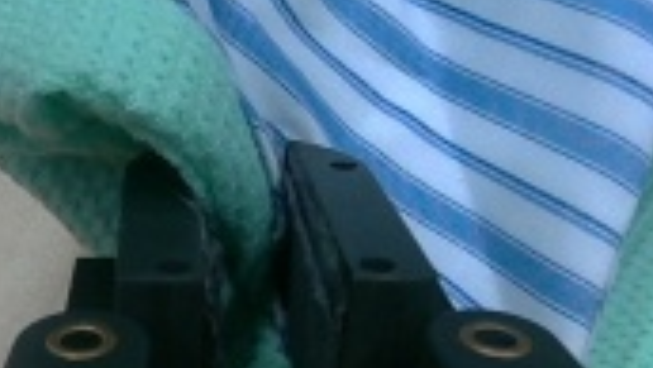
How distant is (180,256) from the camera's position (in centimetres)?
8.3

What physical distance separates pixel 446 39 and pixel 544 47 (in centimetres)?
1.6

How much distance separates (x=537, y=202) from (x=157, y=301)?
0.225ft

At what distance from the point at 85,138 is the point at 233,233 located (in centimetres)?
2.1

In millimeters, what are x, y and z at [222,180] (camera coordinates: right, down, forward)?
(-13, 0, 97)

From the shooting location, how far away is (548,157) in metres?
0.130

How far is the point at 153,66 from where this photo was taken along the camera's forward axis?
0.299 feet

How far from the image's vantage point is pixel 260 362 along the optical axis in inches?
4.10

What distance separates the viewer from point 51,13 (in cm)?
9.0

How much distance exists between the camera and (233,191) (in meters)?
0.099

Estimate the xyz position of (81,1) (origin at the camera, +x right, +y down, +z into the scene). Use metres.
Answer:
(-0.028, -0.021, 0.091)

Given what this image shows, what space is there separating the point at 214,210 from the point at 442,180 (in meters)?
0.046

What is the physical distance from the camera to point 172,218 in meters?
0.090

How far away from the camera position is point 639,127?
0.132 metres

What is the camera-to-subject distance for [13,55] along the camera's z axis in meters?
0.089

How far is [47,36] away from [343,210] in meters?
0.038

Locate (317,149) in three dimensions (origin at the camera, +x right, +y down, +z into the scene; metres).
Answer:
(-0.002, -0.004, 0.108)

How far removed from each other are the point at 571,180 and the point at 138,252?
0.235 feet
